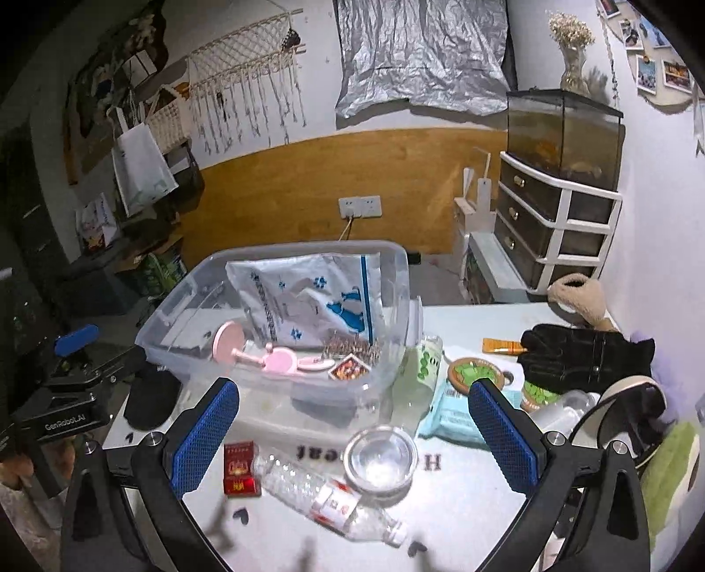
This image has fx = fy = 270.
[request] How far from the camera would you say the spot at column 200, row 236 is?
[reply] 120.6 cm
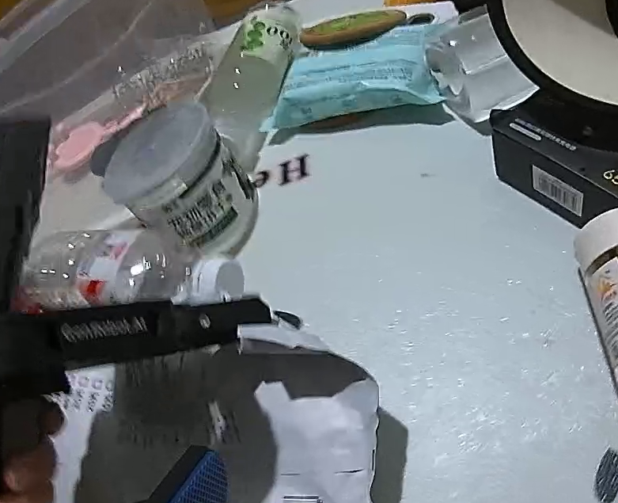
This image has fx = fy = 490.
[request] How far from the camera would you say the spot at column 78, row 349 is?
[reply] 15.3 cm
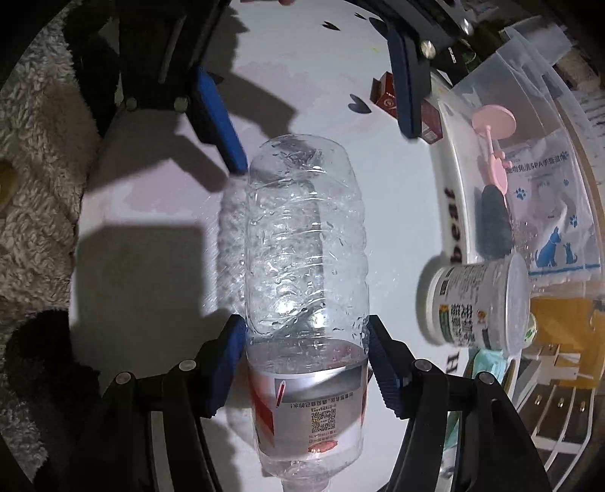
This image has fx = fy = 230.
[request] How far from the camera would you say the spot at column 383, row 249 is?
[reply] 19.0 cm
